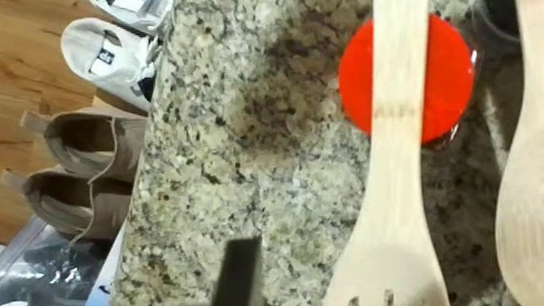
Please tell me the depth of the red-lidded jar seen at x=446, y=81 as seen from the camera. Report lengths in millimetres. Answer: 276
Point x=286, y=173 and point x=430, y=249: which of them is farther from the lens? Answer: point x=286, y=173
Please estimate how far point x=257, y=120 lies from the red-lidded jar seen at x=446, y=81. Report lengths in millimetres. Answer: 192
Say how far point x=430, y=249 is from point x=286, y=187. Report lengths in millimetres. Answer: 186
